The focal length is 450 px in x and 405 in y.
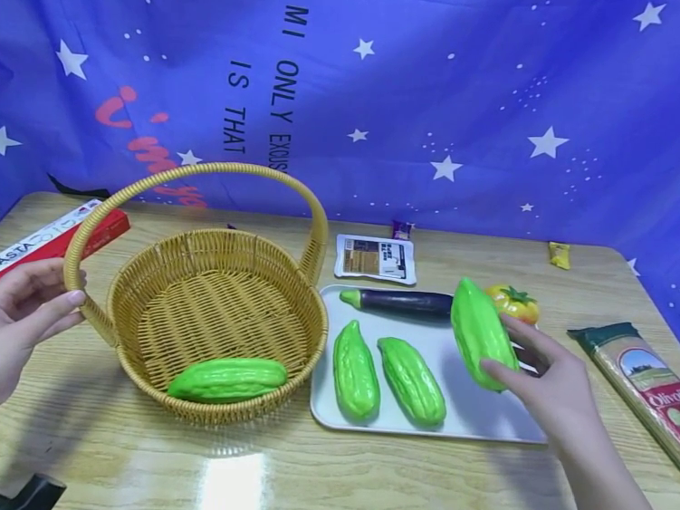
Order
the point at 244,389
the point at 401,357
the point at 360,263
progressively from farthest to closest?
the point at 360,263
the point at 401,357
the point at 244,389

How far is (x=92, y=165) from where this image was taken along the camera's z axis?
0.638 metres

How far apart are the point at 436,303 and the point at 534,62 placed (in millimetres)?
336

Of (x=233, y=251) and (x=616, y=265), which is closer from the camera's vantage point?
(x=233, y=251)

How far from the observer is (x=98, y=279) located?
58.4 cm

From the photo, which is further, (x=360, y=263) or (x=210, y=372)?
(x=360, y=263)

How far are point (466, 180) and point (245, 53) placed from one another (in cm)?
36.6

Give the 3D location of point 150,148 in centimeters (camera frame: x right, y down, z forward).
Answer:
(-25.5, -15.9, 58.3)

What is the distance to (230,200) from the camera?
70.0cm

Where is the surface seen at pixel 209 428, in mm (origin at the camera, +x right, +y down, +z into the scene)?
(-141, 207, 477)

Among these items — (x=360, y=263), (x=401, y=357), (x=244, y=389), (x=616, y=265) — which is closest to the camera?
(x=244, y=389)

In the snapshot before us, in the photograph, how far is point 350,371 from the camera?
0.498 meters

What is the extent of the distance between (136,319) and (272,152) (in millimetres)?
293

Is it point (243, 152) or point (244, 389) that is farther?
point (243, 152)

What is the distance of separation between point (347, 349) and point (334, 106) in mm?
320

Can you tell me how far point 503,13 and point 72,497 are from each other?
0.656 m

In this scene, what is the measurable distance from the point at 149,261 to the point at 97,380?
6.44 inches

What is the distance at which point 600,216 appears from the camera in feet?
2.379

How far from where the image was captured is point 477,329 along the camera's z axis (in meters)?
0.450

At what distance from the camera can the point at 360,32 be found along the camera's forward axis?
0.455 meters

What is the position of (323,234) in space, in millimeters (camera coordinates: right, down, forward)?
(-18, -24, 474)

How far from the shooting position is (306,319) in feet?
1.859

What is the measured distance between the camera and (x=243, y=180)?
65.9 cm
